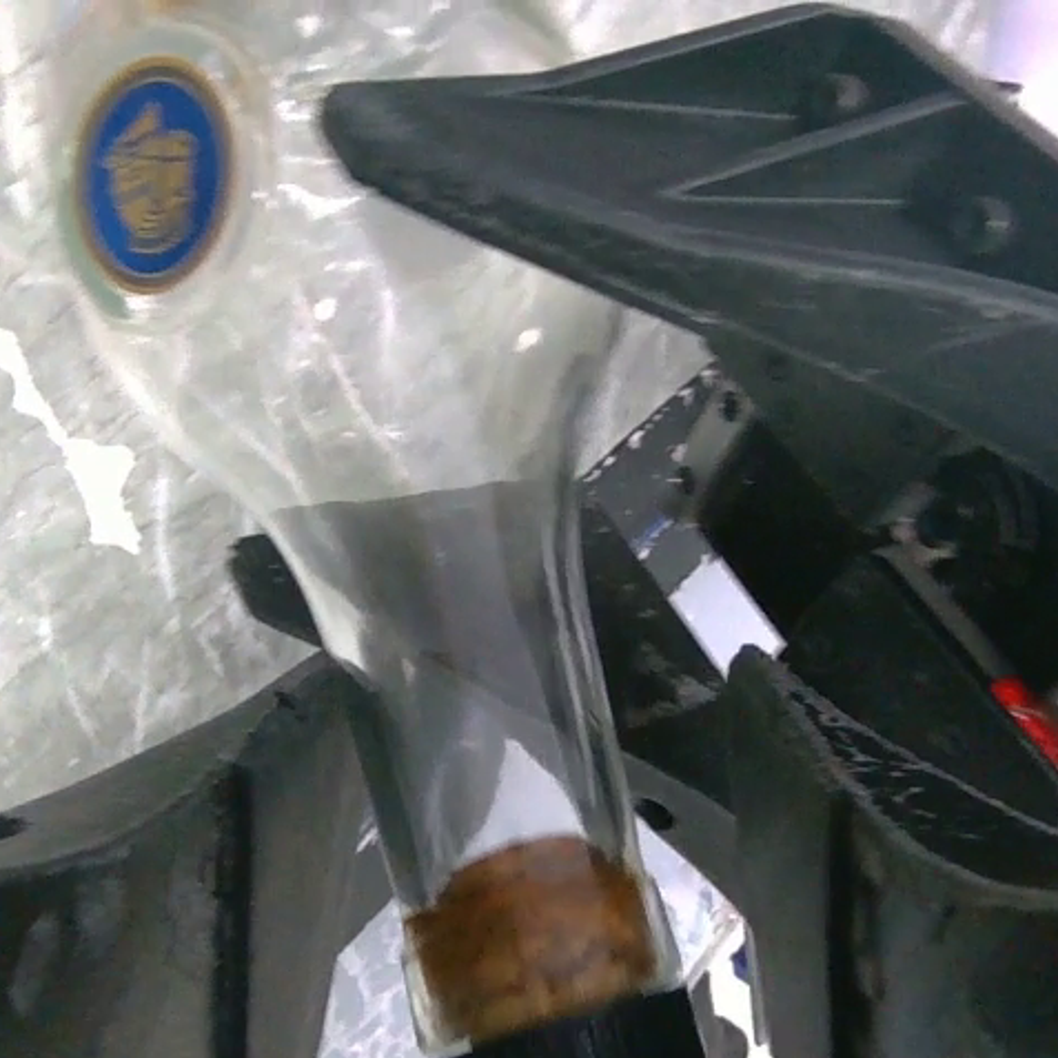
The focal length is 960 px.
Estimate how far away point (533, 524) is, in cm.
10.9
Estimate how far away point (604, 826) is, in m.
0.115
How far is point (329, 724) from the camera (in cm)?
11.5
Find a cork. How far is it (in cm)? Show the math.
Pixel: (529, 941)
Opposite edges: (422, 971), (645, 896)
Span in pixels = √((645 − 422)² + (971 − 896)²) = 235 px
Real span ≈ 2.8 cm
Distance from the camera = focal length × real span / span in pixels = 960 × 2.8 / 235 = 11.4 cm
